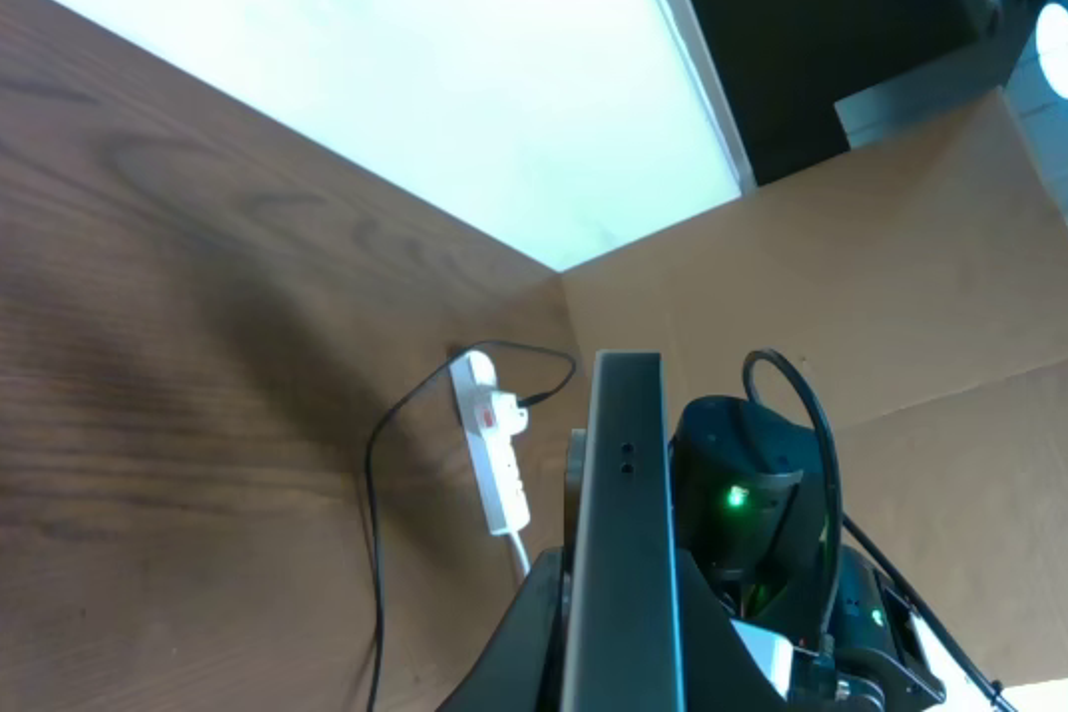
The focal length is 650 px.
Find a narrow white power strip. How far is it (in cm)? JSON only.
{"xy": [493, 419], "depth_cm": 69.1}
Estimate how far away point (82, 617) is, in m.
0.33
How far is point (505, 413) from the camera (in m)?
0.70
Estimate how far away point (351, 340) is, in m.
0.59
